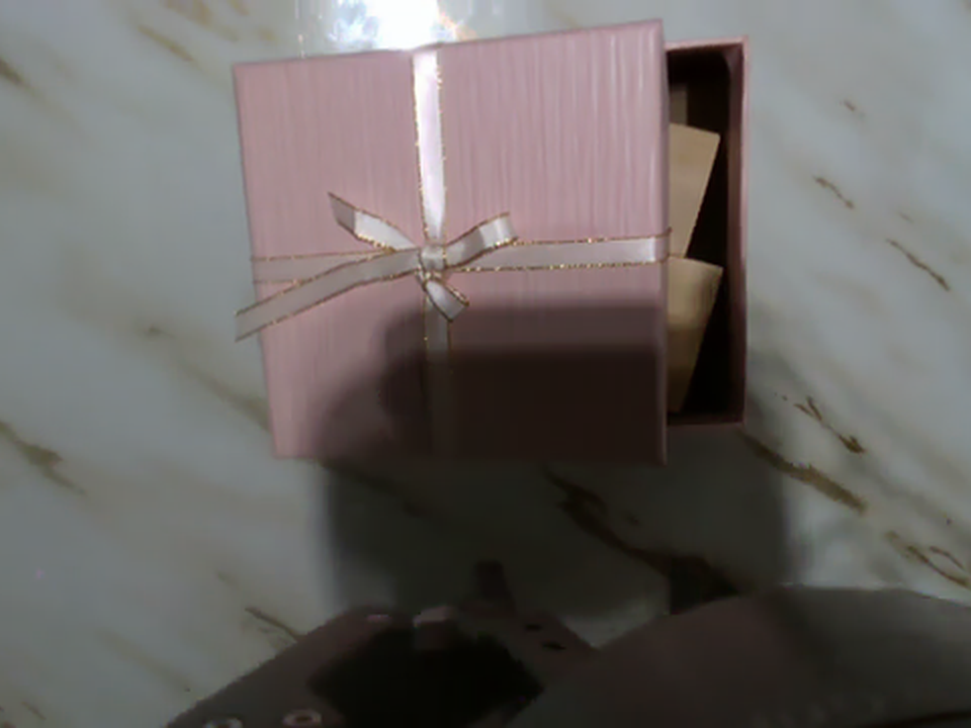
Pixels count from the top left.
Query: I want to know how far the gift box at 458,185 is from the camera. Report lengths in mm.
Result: About 317 mm.
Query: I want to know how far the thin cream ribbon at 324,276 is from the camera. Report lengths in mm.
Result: About 334 mm.
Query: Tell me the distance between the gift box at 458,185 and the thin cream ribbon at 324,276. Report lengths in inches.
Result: Close to 2.3 in.
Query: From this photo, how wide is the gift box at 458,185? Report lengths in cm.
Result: I'd estimate 15.0 cm.
